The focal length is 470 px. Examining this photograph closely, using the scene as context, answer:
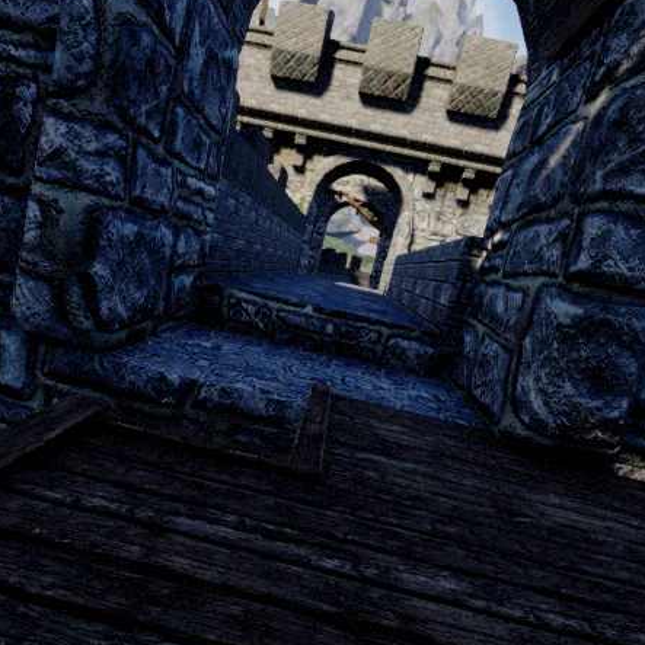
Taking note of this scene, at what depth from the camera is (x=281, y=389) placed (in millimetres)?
3332

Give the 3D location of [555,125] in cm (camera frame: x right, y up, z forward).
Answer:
(172, 144, 367)

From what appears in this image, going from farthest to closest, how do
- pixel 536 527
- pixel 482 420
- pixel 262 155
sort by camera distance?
pixel 262 155
pixel 482 420
pixel 536 527

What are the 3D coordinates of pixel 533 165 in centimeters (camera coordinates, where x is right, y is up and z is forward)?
(168, 124, 393)

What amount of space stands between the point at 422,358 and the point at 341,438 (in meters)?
2.58

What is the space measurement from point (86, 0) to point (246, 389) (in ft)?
7.94

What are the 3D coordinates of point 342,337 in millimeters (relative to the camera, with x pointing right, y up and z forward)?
(202, -170, 4959)

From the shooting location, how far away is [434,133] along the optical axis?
13803mm

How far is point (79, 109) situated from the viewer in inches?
106

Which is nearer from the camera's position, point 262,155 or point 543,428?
point 543,428

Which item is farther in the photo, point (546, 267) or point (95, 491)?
point (546, 267)

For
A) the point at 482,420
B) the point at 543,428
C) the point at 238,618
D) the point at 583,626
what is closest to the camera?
the point at 238,618

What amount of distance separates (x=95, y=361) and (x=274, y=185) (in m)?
5.75

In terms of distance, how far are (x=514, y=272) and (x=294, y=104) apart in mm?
11980

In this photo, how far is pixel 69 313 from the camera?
9.37 feet

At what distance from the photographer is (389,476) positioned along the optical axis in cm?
219

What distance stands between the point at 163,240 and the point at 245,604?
10.4ft

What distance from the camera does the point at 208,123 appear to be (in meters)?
4.30

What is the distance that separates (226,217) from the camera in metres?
5.64

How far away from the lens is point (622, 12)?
3.04 metres

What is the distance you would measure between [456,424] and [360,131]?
40.0 ft

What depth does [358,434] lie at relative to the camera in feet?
8.80
